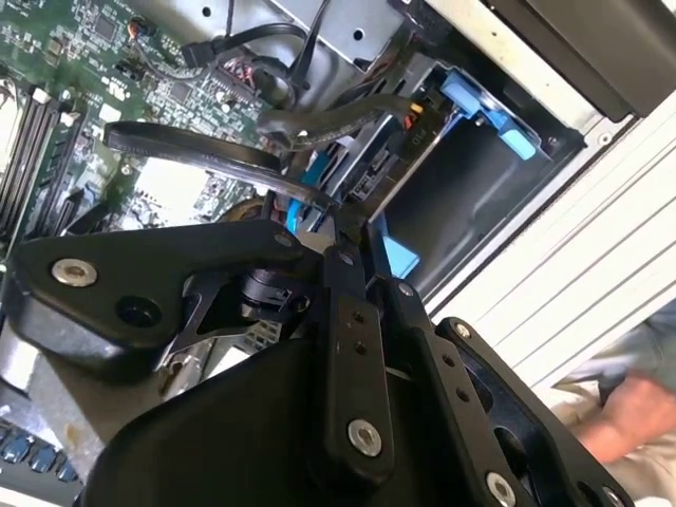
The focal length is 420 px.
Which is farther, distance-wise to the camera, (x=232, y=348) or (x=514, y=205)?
(x=232, y=348)

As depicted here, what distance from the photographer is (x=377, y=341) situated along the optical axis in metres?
0.087

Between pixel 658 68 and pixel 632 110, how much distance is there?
0.049 ft

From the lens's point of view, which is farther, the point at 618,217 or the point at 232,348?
the point at 618,217

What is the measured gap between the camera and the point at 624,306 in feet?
1.340

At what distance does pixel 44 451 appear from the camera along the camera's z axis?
322mm

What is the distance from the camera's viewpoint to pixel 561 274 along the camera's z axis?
39.0cm

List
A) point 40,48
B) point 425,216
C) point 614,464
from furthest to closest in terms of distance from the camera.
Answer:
point 614,464 > point 40,48 > point 425,216

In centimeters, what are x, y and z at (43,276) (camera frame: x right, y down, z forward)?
(-4.6, 0.4, 6.5)

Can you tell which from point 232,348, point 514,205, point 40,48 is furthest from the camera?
point 40,48

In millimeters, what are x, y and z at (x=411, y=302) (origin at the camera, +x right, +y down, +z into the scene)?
(21, 14, 117)

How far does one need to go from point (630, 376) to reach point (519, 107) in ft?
2.115

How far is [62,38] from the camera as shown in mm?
281

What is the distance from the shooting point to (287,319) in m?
0.109

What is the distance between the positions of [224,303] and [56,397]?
43mm

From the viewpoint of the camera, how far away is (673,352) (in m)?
0.657

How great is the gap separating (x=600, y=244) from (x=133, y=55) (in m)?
0.408

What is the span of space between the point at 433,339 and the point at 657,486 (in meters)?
0.660

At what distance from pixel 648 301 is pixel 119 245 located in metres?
0.478

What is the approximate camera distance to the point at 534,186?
18.4 cm

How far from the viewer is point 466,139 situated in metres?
0.271

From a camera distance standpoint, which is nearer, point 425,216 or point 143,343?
point 143,343

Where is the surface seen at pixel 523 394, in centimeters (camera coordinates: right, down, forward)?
(4.4, 3.4, 9.8)
